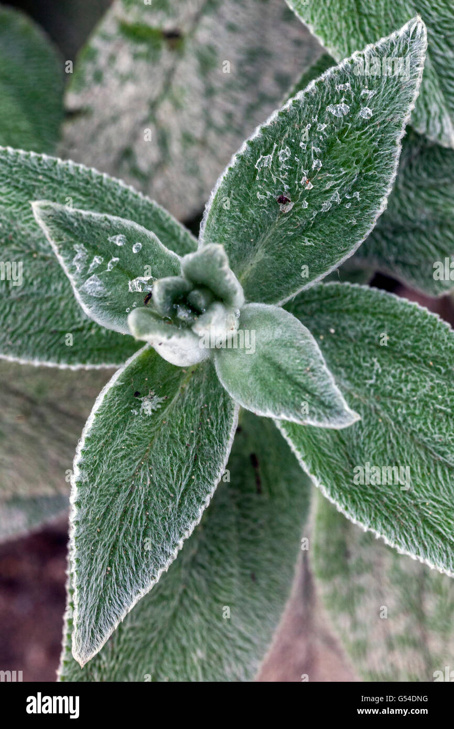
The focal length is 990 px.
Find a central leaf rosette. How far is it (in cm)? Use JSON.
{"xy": [192, 309], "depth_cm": 16.9}
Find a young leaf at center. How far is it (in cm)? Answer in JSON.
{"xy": [280, 371], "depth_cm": 16.4}
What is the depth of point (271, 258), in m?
0.183
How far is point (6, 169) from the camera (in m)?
0.192
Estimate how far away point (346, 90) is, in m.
0.167
